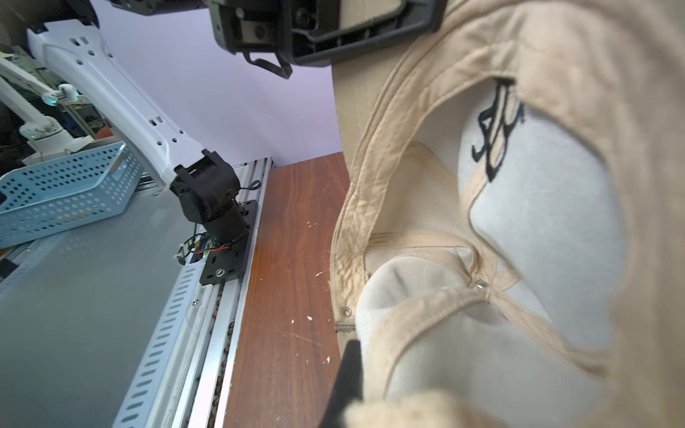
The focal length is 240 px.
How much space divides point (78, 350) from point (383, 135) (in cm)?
53.8

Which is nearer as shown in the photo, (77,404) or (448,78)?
(448,78)

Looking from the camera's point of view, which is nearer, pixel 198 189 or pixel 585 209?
pixel 585 209

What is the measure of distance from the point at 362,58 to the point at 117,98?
370 millimetres

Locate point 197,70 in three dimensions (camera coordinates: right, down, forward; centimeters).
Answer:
(-37.1, -31.7, 56.5)

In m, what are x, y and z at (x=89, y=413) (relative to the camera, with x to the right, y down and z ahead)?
(-0.326, 0.227, 0.294)

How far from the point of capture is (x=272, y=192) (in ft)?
1.955

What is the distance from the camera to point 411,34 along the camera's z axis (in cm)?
10.3

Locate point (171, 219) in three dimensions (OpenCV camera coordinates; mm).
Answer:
(-443, 10, 580)

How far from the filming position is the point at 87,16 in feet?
0.962

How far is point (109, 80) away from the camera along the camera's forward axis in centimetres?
30.5

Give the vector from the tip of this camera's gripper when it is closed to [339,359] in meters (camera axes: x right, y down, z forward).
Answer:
(-0.018, 0.112, 0.194)

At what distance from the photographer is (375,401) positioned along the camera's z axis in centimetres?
6.5

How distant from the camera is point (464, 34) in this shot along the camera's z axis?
9.7 cm

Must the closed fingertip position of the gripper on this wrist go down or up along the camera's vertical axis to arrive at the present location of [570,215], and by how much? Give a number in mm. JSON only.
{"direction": "up", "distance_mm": 50}

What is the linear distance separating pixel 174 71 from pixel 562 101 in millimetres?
745

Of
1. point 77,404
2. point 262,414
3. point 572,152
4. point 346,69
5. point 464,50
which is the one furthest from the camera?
point 77,404

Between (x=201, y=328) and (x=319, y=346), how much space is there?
7.41 inches

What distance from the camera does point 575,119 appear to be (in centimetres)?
7.4

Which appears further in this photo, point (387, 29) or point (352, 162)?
point (352, 162)

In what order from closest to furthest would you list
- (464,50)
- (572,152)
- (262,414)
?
1. (572,152)
2. (464,50)
3. (262,414)

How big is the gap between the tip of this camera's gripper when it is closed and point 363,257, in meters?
0.097

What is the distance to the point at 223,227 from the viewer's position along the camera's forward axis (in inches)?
17.01

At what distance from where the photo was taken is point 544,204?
0.095m

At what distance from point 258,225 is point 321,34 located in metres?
0.442

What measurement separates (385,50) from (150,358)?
1.482 feet

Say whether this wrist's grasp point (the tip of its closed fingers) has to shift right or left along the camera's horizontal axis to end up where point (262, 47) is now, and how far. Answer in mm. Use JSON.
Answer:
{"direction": "left", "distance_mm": 52}
